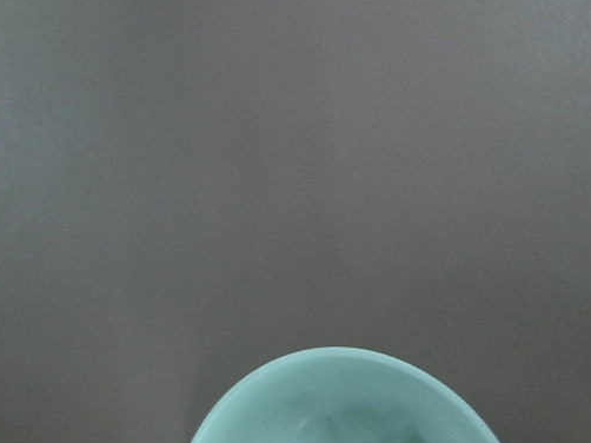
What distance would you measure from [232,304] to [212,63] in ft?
0.485

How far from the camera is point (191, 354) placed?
0.292 m

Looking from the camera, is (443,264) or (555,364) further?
(443,264)

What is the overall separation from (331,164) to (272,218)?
43 mm

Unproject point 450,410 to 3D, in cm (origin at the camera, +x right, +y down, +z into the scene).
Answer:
(5.7, 6.9, 19.8)

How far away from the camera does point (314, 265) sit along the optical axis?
28.1 cm

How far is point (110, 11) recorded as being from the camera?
37.2 centimetres

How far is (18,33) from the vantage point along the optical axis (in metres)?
0.397

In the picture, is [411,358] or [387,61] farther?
[387,61]

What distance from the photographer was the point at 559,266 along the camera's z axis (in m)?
0.242

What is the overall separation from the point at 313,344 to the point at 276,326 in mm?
22

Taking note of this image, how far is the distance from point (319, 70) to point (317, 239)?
0.321 ft

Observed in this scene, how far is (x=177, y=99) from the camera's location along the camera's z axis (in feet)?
1.100

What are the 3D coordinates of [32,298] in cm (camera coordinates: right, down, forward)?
(-16.0, 4.7, 33.6)

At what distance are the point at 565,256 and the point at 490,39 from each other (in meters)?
0.117

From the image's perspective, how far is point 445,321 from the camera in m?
0.253

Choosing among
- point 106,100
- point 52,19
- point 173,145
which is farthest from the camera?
point 52,19

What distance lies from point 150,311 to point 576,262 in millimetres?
219

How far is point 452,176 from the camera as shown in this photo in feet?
0.879

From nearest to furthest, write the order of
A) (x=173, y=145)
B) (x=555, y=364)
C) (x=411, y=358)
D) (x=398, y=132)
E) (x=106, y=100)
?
1. (x=555, y=364)
2. (x=411, y=358)
3. (x=398, y=132)
4. (x=173, y=145)
5. (x=106, y=100)

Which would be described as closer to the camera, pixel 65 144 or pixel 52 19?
pixel 65 144

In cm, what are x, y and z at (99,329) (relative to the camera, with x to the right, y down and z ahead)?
(-11.2, 6.2, 31.4)

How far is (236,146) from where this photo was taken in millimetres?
313
